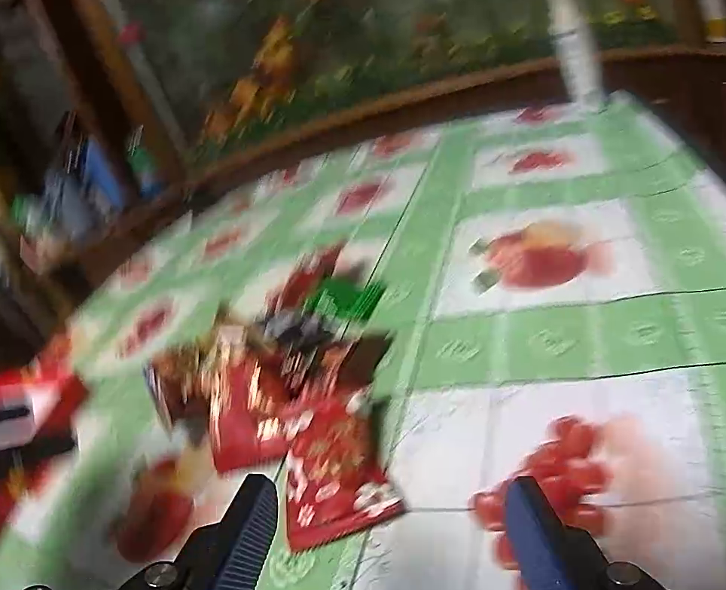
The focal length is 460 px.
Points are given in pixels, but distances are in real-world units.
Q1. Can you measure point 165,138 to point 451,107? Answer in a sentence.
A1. The segment joining point 165,138 and point 451,107 has a length of 104 cm.

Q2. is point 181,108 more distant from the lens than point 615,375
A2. yes

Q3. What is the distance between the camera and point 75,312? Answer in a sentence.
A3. The camera is separated from point 75,312 by 205 cm.

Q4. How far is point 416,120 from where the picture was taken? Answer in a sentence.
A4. Point 416,120 is at a depth of 129 cm.

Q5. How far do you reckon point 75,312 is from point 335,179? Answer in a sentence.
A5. In the real scene, point 75,312 and point 335,179 are separated by 201 cm, point to point.

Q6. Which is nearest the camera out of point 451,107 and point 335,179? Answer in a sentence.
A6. Weighing point 451,107 against point 335,179 for camera distance, the nearer is point 335,179.

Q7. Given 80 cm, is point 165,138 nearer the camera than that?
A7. no

